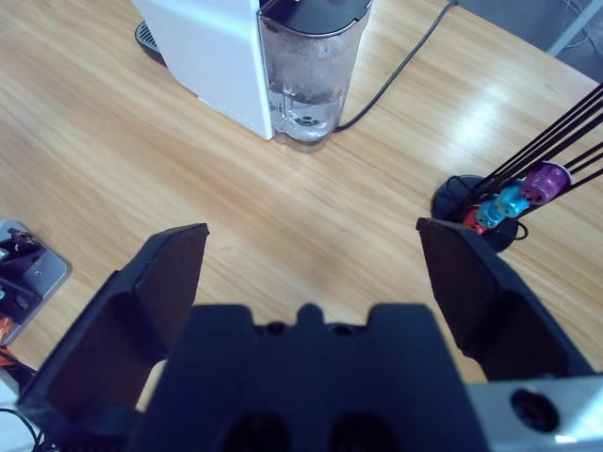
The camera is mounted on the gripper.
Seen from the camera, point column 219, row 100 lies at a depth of 36.7 cm.
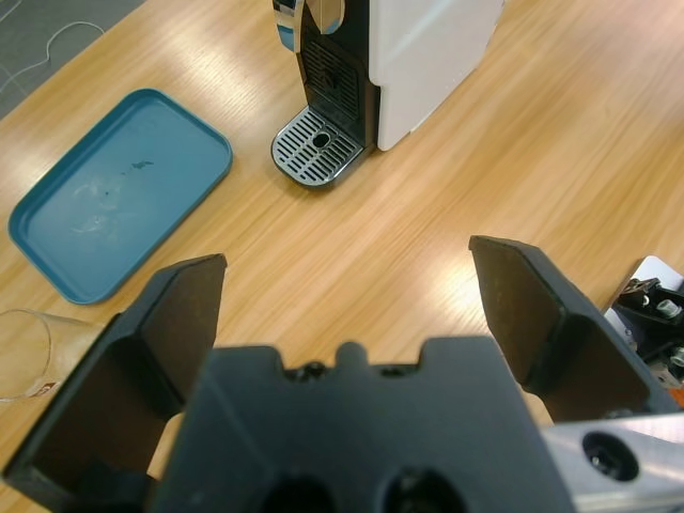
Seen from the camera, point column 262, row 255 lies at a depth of 33.7 cm.
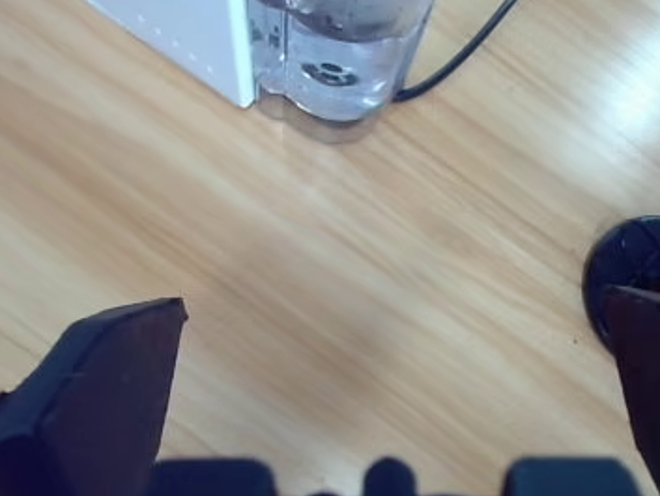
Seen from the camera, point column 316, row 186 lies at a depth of 34.7 cm.
